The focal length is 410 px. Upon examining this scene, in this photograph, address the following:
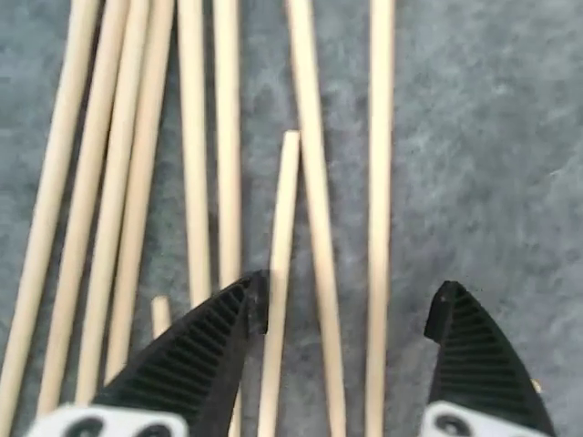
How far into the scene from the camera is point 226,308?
0.107 m

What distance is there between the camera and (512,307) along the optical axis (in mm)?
137

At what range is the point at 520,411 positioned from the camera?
0.076m

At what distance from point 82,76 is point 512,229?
0.432ft

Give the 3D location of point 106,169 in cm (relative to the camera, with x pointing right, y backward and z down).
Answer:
(-5.4, -11.5, -1.4)

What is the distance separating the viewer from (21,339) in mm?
122

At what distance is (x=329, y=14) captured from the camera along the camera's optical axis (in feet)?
0.355

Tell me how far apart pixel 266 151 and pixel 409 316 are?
0.070 m

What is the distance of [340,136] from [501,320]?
0.083 meters

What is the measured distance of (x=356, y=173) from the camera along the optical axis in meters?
0.120

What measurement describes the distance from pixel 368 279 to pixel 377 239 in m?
0.014

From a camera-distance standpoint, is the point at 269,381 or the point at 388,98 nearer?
the point at 388,98

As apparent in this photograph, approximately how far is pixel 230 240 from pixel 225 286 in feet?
0.047

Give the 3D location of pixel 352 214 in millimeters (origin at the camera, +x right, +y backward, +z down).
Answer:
(15, -124, -1)

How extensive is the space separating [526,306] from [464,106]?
7.0 centimetres

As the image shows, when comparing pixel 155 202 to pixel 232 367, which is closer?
pixel 232 367

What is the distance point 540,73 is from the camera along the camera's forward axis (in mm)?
117

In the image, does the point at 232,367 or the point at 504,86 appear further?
the point at 504,86

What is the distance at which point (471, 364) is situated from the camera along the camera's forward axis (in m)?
0.087

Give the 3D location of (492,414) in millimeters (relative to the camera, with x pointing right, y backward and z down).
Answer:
(35, -75, 36)

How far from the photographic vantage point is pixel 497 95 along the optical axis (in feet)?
0.387
